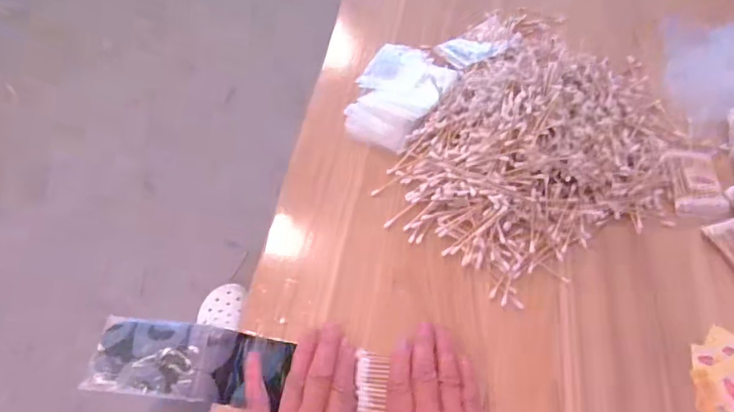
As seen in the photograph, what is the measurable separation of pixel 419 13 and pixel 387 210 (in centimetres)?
35.4

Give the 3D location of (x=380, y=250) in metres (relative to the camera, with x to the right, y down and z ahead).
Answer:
(0.014, 0.045, 0.523)

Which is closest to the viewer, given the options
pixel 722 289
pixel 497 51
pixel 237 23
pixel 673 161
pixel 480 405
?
pixel 480 405

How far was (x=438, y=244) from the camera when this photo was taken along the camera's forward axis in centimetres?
52.3

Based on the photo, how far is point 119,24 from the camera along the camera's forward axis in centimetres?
143.5

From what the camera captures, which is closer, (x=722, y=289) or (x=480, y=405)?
(x=480, y=405)

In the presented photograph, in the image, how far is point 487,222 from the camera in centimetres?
52.0

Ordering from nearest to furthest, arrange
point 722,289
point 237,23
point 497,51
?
point 722,289, point 497,51, point 237,23

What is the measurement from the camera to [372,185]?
568 mm

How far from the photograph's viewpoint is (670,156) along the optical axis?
1.894 ft

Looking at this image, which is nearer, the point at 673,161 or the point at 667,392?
the point at 667,392

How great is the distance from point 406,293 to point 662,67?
493mm

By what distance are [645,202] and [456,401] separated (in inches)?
12.08

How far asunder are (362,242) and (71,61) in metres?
1.266

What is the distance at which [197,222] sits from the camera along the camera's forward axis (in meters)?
1.086

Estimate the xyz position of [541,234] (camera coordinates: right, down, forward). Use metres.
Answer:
(0.176, 0.029, 0.521)

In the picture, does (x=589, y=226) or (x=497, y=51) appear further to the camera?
(x=497, y=51)

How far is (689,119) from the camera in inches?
24.88

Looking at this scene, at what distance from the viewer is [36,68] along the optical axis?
138.8 centimetres

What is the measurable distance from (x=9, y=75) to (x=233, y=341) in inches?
51.60

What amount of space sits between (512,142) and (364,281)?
20.9 centimetres

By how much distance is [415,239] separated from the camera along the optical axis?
52.7 centimetres

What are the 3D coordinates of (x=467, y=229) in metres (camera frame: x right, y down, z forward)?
(0.102, 0.024, 0.523)
